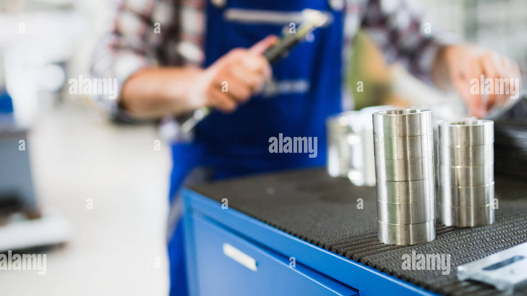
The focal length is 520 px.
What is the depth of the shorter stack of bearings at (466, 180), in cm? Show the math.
Edge pixels: (465, 119), (466, 227)
Real span ~ 15.6 cm
Span in the image = sqrt((466 - 465)**2 + (227 - 119)**2) = 108 px
Distance = focal length * real span / span in the image = 520 * 15.6 / 108 = 75.1 cm
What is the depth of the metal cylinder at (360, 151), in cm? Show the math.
Edge pixels: (370, 106), (370, 186)
Real span ~ 17.1 cm
Span in the image = 186 - 106 = 80 px
Distance = focal length * real span / span in the image = 520 * 17.1 / 80 = 111.2 cm
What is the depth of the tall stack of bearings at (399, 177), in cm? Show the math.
Edge pixels: (402, 108), (408, 245)
Real span ~ 17.9 cm
Span in the image = sqrt((408 - 402)**2 + (245 - 108)**2) = 137 px
Distance = focal length * real span / span in the image = 520 * 17.9 / 137 = 67.9 cm
